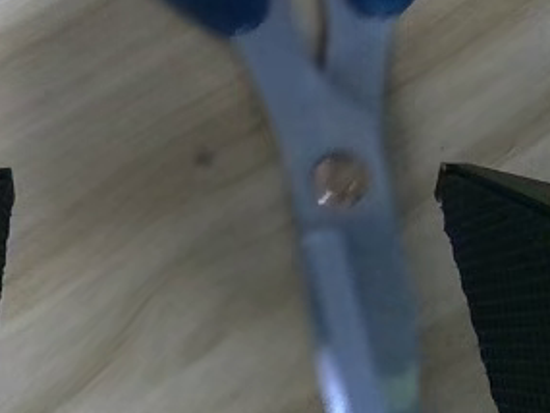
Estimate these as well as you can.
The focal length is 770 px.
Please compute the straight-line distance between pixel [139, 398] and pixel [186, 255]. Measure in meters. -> around 0.027 m
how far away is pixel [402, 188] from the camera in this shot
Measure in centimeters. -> around 14.7 cm
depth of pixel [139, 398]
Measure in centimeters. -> around 14.1 cm
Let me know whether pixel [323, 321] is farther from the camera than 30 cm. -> no
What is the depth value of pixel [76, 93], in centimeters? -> around 14.5 cm
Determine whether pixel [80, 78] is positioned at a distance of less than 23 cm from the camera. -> yes
